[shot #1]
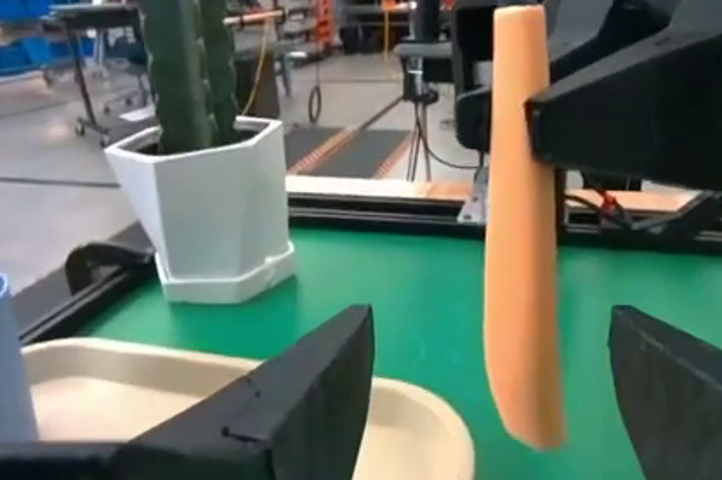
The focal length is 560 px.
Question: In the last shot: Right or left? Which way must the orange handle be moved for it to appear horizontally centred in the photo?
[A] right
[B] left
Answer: [B]

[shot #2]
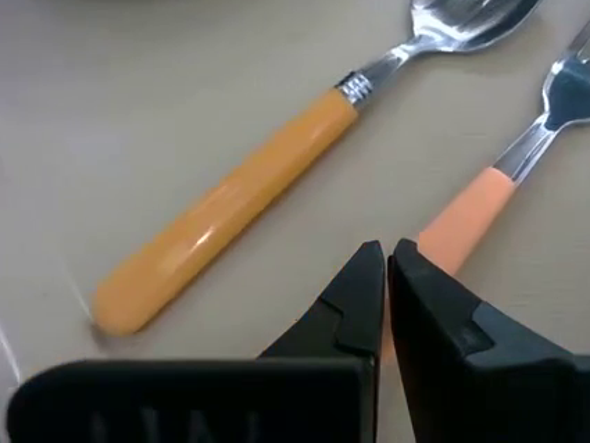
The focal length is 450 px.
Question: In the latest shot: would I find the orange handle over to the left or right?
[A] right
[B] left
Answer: [B]

